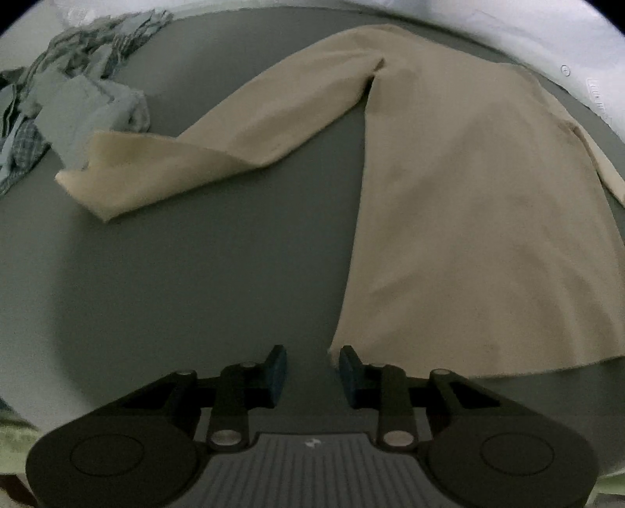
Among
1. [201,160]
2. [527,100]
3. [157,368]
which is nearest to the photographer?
[157,368]

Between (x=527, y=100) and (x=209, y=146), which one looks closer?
(x=209, y=146)

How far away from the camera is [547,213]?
0.687ft

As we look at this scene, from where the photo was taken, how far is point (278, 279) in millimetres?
191

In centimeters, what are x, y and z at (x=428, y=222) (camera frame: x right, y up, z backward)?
(8.7, 4.6, -20.2)

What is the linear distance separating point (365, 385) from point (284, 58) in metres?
0.386

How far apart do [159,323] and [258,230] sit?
95 mm

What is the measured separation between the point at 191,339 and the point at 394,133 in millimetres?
240

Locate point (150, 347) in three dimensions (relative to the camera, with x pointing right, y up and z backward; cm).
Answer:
(-10.9, -4.3, -17.3)

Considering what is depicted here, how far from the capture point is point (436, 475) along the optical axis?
0.046 m

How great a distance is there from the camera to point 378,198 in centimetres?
20.6

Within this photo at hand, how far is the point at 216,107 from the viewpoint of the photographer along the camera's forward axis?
247 millimetres

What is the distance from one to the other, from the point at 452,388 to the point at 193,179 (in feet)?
0.727

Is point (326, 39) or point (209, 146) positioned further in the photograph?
point (326, 39)

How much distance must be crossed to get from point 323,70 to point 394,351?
1.032ft

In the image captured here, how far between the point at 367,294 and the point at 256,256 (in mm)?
79

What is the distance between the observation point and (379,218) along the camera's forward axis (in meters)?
0.200

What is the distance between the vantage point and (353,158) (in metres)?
0.228

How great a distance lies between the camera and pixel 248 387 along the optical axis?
91mm

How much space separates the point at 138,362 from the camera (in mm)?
169

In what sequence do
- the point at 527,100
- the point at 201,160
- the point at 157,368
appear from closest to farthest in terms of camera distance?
1. the point at 157,368
2. the point at 201,160
3. the point at 527,100

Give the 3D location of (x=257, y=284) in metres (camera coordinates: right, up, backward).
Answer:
(-0.035, 0.000, -0.189)

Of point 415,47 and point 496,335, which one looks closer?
point 496,335
